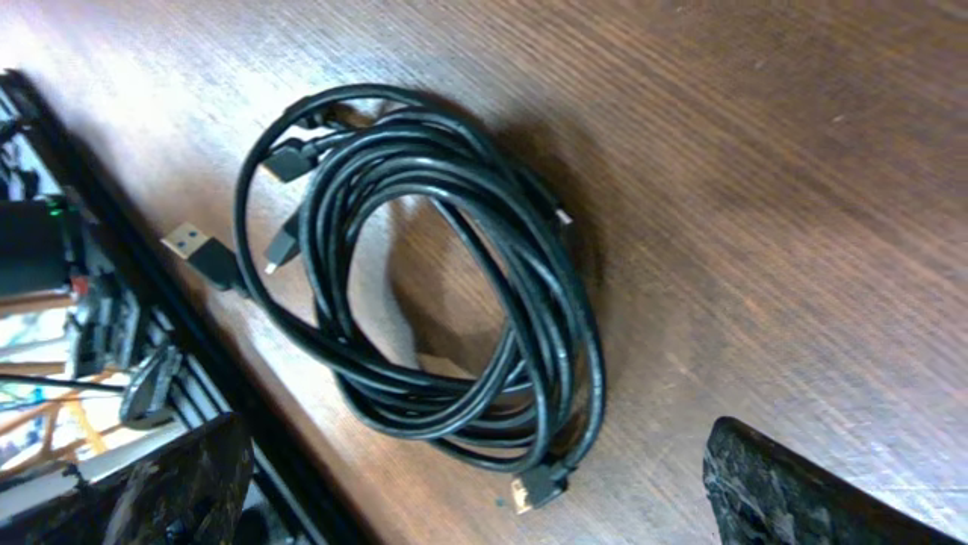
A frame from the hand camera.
You're looking through the wrist camera. How would you move to aim straight at the small plug at (539, 485) (inches)? Tell me briefly. 1 inch right and 3 inches down, roughly.
Along the gripper's pointing direction, would the small plug at (539, 485) lie beyond a 1.5 inches advance? Reply YES or NO. YES
